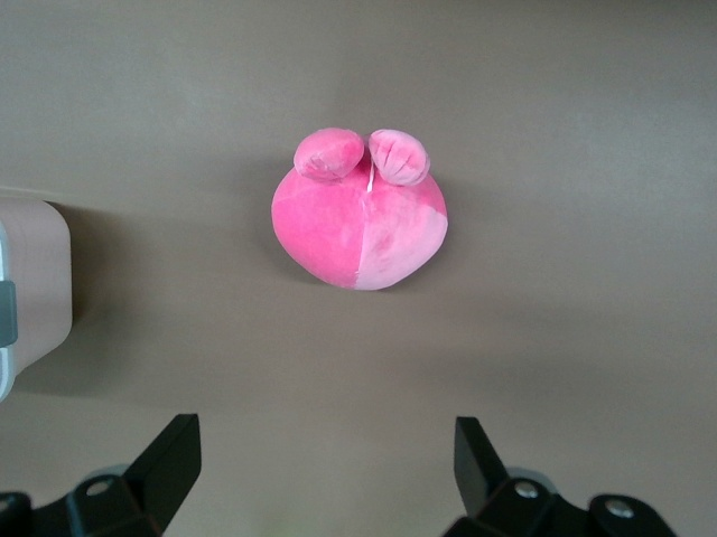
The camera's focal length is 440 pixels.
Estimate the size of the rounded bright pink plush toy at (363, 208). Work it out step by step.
Actual span ≈ 18.0 cm
Opposite edges: (272, 205), (446, 212)
Span in the image = √((446 - 272)² + (212 - 205)²) = 174 px
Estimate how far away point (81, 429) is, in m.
0.60
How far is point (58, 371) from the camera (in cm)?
58.0
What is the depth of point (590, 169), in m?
0.52
